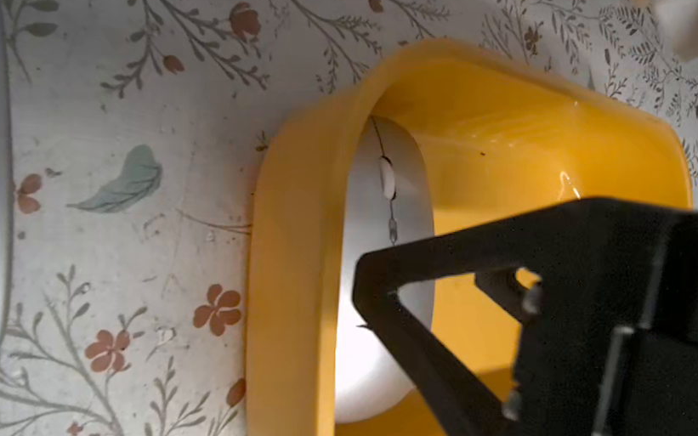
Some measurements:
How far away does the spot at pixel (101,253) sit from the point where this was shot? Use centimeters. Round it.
The spot at pixel (101,253) has a depth from the camera of 18 centimeters.
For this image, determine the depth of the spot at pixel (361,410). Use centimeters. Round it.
The spot at pixel (361,410) appears at a camera distance of 21 centimeters.
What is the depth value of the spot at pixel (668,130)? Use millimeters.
The spot at pixel (668,130) lies at roughly 265 millimeters from the camera.
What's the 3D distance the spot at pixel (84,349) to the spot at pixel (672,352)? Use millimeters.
In the real scene, the spot at pixel (84,349) and the spot at pixel (672,352) are separated by 155 millimeters, point to point.
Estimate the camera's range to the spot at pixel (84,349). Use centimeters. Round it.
From where the picture was taken, the spot at pixel (84,349) is about 17 centimeters away.
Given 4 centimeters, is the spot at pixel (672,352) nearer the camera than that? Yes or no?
no
